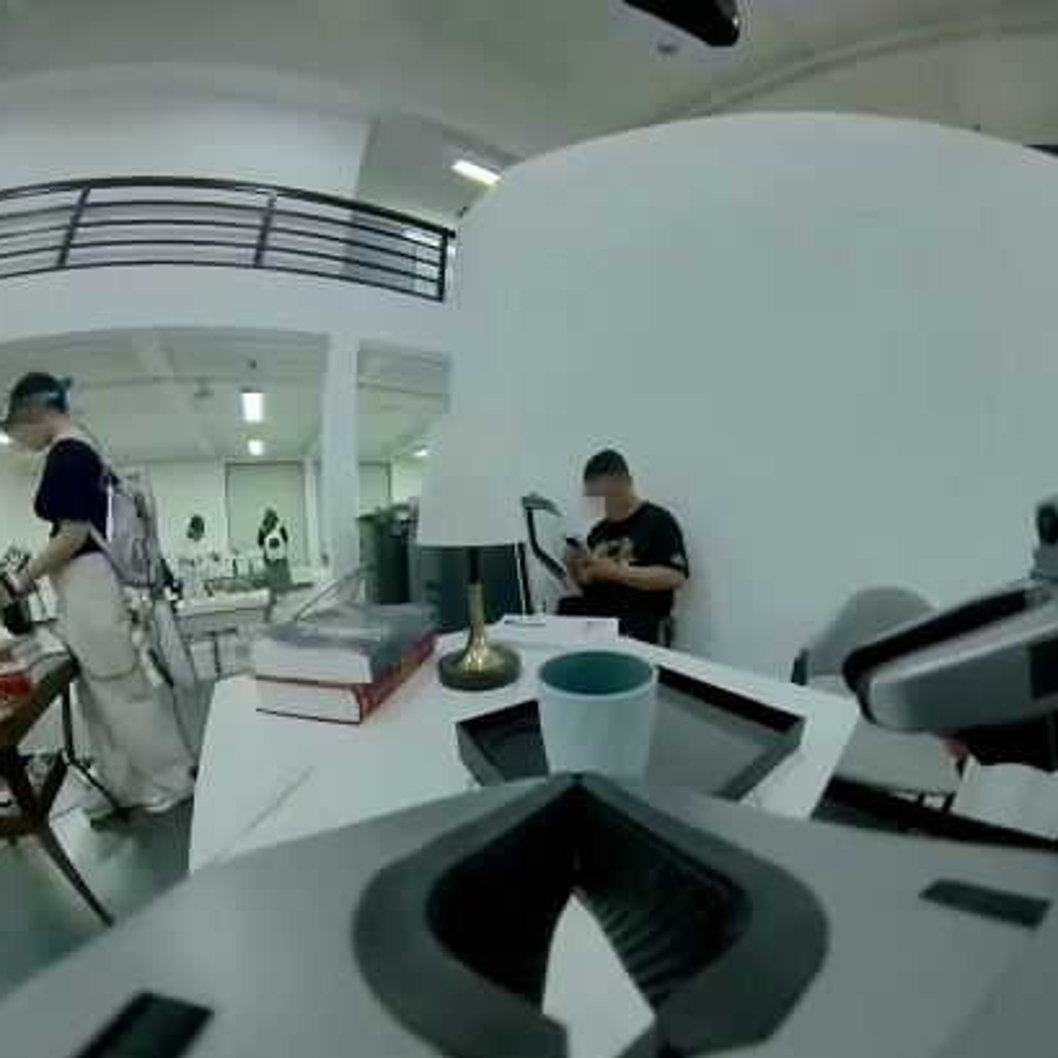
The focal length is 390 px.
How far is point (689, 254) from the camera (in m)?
1.327
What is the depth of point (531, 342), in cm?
206.9
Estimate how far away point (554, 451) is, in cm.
202.6
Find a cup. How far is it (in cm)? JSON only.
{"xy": [596, 710], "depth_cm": 21.4}
